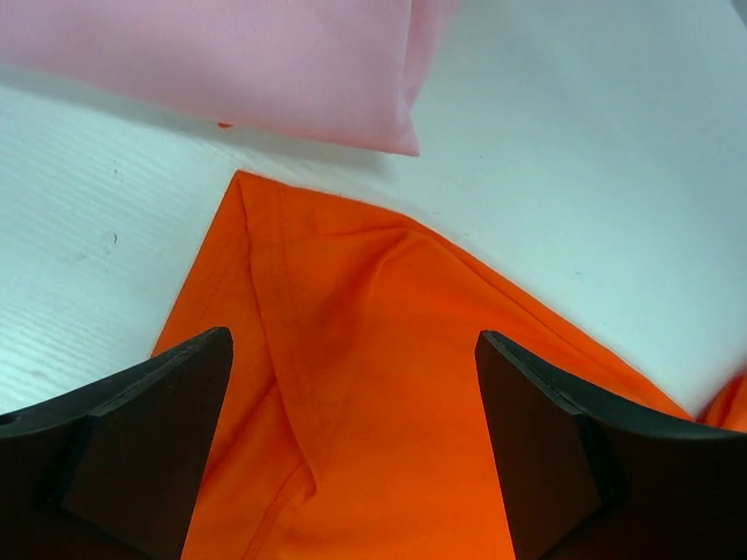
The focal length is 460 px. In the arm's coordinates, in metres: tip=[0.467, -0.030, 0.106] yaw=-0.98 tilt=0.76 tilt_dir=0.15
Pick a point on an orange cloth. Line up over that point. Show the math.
Orange cloth: at (351, 454)
Where the gripper would land: (295, 290)
Offset right in the image ≈ 0.028 m
Offset up in the image ≈ -0.096 m
Image right, in the arm's axes = (cos(yaw), sin(yaw)) = (cos(-0.98), sin(-0.98)) = (0.557, -0.830)
Image up, in the arm's axes = (-sin(yaw), cos(yaw)) = (0.830, 0.557)
Move = offset right × image right + offset up × image up = 0.028 × (0.557, -0.830) + (-0.096) × (0.830, 0.557) = (-0.064, -0.077) m
Goal = tip + move = (0.467, -0.030) + (-0.064, -0.077) = (0.403, -0.107) m
Length of the move = √((-0.064)² + (-0.077)²) = 0.100 m
Already lined up (within 0.02 m)? 0.100 ≥ 0.02, so no
